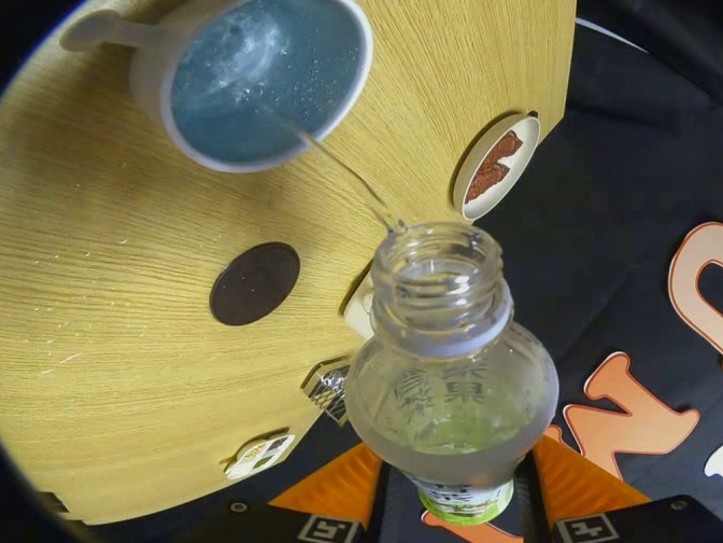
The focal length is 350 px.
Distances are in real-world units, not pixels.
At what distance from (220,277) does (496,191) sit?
521mm

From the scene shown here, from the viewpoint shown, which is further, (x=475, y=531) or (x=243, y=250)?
(x=475, y=531)

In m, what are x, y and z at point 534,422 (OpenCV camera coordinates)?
(0.043, 0.047, 0.077)

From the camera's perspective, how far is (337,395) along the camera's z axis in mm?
603

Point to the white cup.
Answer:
[266, 78]

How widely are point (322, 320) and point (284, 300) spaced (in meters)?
0.122

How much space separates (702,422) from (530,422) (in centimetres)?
79.2

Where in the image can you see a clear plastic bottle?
(451, 367)

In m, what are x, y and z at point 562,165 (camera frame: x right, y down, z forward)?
(0.421, -0.277, 0.647)

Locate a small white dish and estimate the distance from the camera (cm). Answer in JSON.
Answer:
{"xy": [499, 165], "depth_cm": 56.2}

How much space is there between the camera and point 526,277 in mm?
634

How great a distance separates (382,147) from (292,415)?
603mm

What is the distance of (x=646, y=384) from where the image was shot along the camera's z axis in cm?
48.8

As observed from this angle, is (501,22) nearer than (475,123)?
Yes

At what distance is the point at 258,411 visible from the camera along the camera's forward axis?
568mm

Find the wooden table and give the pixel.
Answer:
(86, 249)

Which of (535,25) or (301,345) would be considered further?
(301,345)

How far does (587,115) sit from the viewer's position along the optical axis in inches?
25.27

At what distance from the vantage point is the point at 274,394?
0.579 meters

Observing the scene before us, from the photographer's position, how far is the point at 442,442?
81 mm

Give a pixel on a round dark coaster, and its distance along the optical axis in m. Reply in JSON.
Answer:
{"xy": [255, 282], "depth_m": 0.382}

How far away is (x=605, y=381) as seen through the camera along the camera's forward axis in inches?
20.70
